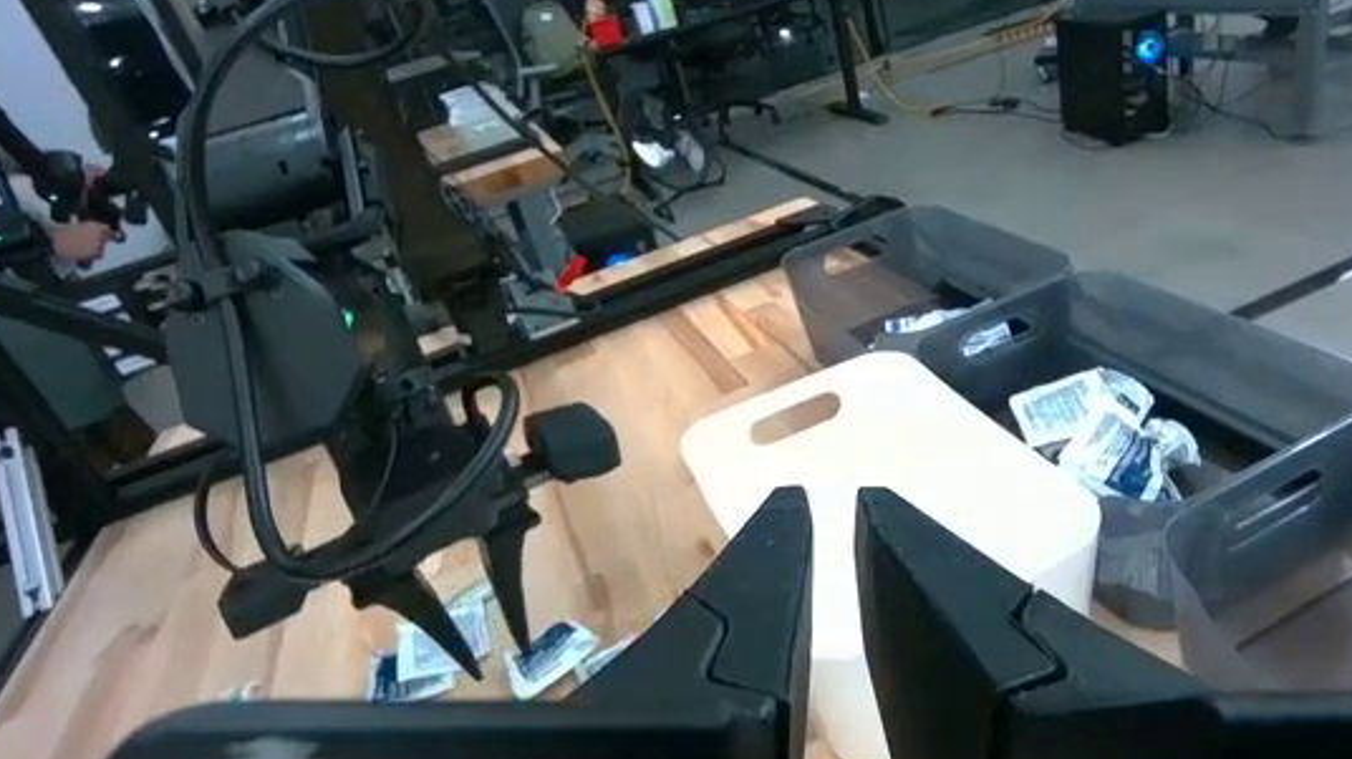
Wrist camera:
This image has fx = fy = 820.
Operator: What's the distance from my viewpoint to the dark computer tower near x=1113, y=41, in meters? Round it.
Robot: Looks like 2.99 m.
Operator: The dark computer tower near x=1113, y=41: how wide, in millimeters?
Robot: My estimate is 404 mm.
